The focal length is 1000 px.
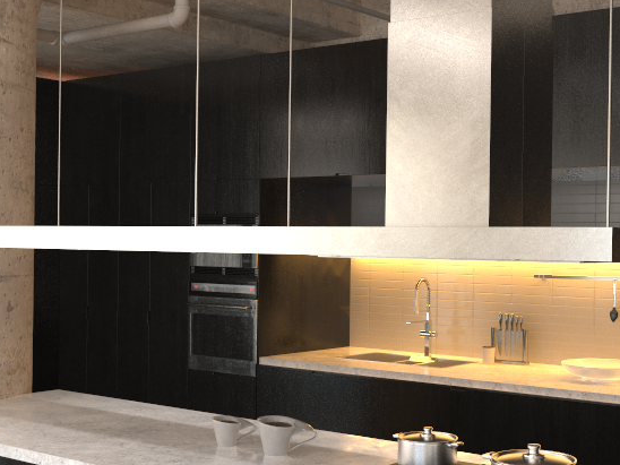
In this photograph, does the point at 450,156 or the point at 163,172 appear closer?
the point at 450,156

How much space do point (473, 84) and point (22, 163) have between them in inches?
118

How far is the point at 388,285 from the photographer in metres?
7.44

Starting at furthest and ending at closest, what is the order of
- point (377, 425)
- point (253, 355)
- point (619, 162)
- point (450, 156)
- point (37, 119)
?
point (37, 119) > point (253, 355) > point (377, 425) > point (619, 162) > point (450, 156)

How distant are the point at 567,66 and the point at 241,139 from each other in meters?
2.50

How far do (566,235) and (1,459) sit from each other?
2.97 meters

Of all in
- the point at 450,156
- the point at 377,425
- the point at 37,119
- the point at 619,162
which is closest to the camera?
the point at 450,156

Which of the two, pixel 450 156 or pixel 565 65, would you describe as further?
pixel 565 65

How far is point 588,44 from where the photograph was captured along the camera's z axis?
533 cm

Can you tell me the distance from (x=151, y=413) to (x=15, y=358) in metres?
0.93

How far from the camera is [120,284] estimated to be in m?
7.87

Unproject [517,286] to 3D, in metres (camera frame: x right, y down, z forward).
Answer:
(1.41, 0.37, 6.72)

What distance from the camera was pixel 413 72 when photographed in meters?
3.08

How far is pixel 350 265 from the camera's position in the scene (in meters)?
7.68

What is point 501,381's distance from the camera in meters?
5.72

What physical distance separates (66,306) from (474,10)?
19.7 feet

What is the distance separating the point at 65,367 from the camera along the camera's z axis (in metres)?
8.30

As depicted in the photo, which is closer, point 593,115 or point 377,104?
point 593,115

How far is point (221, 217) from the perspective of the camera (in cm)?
718

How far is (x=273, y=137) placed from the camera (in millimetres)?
6845

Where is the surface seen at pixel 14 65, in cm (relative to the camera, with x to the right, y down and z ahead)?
(-145, -83, 516)

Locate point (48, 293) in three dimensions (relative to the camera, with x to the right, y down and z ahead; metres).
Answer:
(-2.08, 0.49, 8.28)

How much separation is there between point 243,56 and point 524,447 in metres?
3.80
